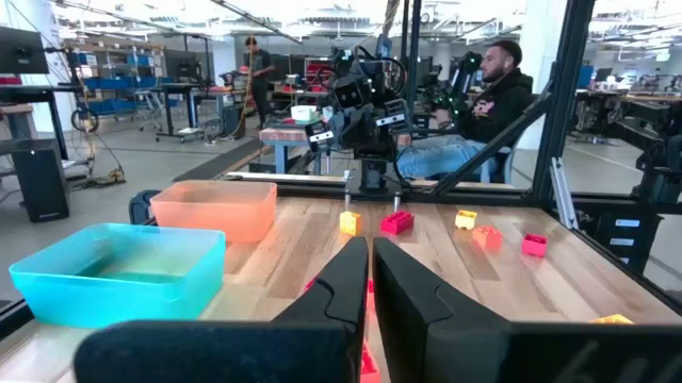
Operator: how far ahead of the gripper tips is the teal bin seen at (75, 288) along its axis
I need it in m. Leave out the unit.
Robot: 0.19
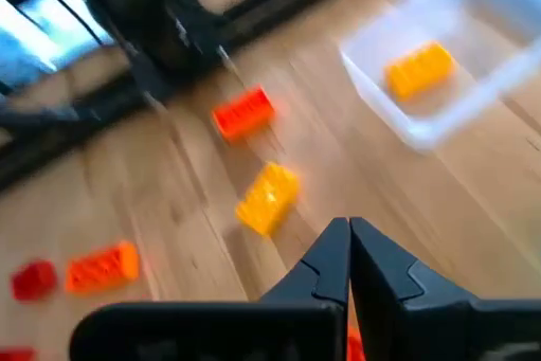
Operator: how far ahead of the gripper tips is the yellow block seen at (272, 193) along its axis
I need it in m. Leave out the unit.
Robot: 0.21
